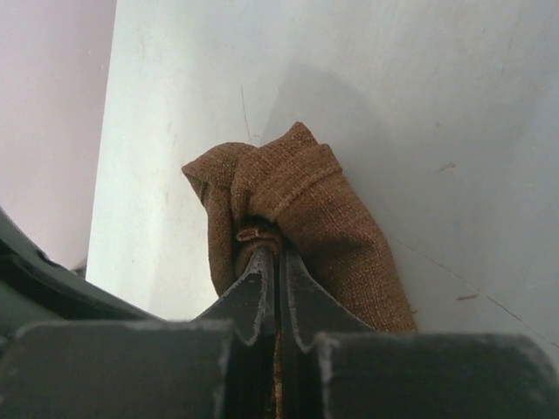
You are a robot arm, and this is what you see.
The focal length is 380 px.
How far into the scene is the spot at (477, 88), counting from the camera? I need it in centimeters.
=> Approximately 10.1cm.
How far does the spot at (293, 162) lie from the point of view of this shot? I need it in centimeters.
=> The camera is 11.9cm from the spot at (293, 162).
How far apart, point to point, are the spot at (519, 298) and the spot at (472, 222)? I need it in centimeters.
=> Just about 2.2cm.
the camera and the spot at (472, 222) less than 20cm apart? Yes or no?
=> yes
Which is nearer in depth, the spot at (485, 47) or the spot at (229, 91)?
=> I'd say the spot at (485, 47).
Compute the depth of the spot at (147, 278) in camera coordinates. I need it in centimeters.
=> Roughly 29.5cm.
